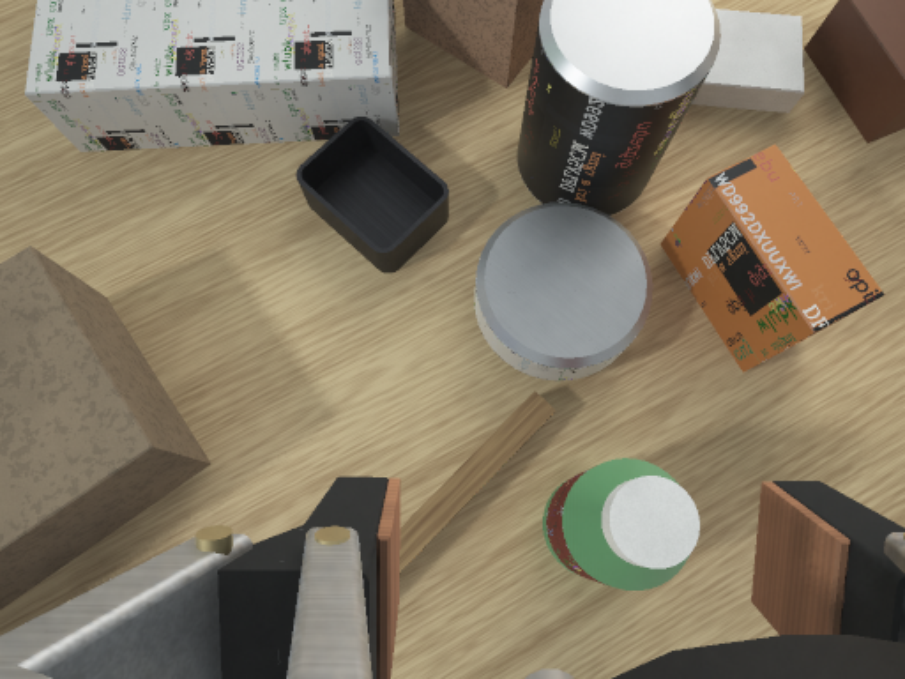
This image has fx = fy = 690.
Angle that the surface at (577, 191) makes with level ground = 90°
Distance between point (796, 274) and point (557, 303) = 4.0 inches
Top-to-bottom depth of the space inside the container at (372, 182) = 1.0 inches
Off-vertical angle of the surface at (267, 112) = 0°
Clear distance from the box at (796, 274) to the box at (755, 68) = 2.7 inches
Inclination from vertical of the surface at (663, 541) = 90°
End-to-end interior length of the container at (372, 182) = 2.5 inches
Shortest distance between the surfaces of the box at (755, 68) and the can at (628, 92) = 1.1 inches
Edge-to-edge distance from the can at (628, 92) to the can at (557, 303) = 0.2 inches
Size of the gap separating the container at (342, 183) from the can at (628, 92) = 1.7 inches
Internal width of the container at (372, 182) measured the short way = 1.8 inches
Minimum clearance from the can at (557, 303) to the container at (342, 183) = 1.2 inches
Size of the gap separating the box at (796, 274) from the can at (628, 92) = 1.0 inches
